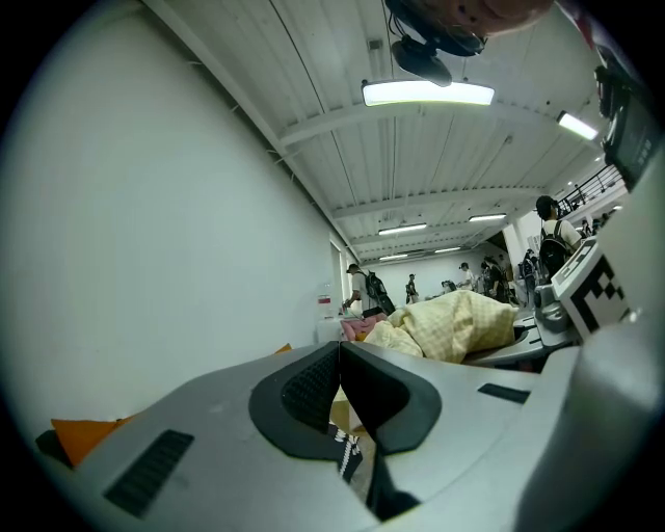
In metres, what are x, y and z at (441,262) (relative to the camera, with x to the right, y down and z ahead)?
(3.726, -0.096, 4.868)

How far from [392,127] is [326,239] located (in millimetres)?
2152

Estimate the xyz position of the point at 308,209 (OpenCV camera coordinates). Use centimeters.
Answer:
(-40.6, -86.1, 231.9)

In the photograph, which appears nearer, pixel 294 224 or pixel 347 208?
pixel 294 224

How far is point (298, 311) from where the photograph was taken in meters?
1.631

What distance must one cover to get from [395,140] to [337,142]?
70.3 cm

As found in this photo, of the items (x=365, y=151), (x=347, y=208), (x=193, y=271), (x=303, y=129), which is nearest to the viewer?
(x=193, y=271)

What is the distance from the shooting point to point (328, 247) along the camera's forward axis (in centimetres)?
311.7

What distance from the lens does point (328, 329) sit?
174.8 cm

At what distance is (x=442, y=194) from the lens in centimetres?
250.0

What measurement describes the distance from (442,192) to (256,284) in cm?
335.9

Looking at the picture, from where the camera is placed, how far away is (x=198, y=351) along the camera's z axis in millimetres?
579

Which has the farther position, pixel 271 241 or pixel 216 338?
pixel 271 241

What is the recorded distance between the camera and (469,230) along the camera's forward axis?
399.3 centimetres

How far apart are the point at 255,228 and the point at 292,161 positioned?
96.8 cm

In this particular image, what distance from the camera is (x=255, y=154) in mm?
1200

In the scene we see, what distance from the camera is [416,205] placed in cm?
263.0
